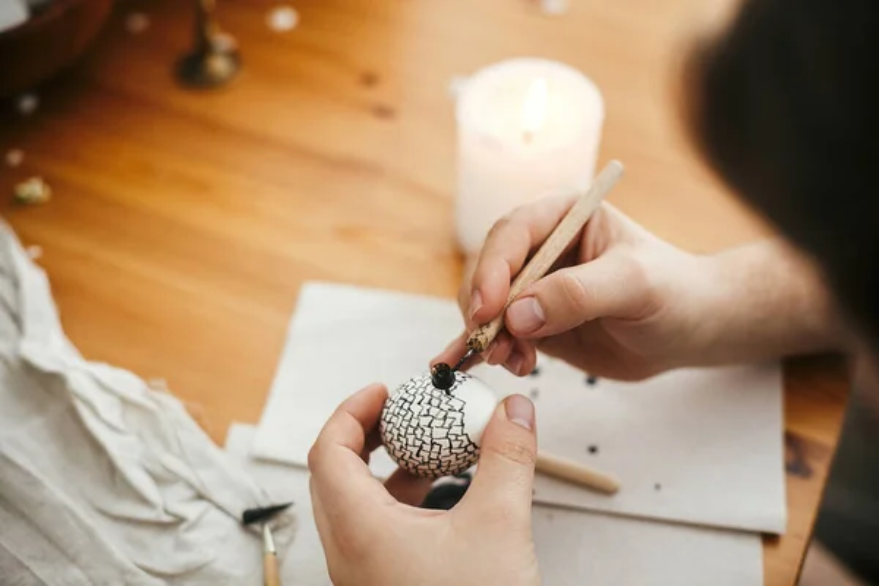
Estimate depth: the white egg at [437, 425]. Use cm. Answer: About 57 cm from the camera.
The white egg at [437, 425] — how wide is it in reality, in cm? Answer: Just about 4 cm.
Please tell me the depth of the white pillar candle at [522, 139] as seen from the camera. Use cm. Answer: It's about 70 cm away.
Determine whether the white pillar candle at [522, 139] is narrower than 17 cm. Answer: yes
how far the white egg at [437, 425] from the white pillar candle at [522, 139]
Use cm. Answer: Just about 19 cm.
